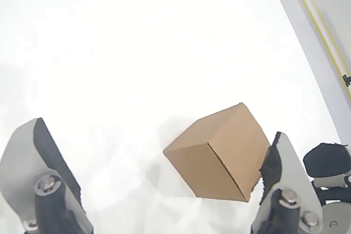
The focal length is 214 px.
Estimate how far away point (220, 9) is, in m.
0.407
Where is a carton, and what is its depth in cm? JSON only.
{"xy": [217, 157], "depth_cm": 20.7}
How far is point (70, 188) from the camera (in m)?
0.085
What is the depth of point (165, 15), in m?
0.323
